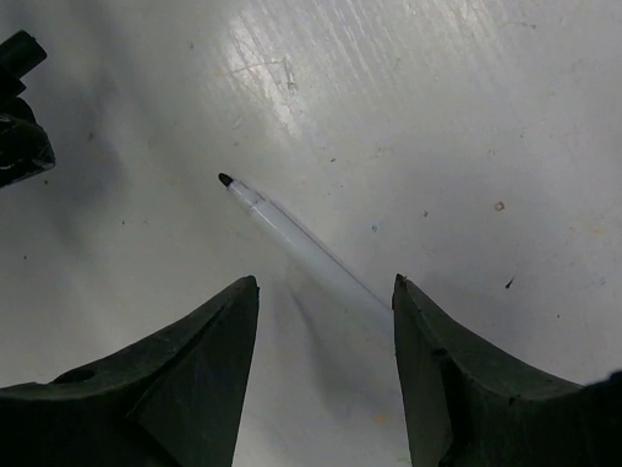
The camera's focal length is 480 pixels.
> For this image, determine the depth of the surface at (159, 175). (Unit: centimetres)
approximately 17.3 centimetres
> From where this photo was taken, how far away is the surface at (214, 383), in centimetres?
approximately 10.4 centimetres
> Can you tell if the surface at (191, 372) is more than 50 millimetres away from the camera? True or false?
true
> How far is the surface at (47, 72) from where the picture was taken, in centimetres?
approximately 17.3 centimetres
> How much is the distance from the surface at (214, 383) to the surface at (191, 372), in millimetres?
approximately 17 millimetres
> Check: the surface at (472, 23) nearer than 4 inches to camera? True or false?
false
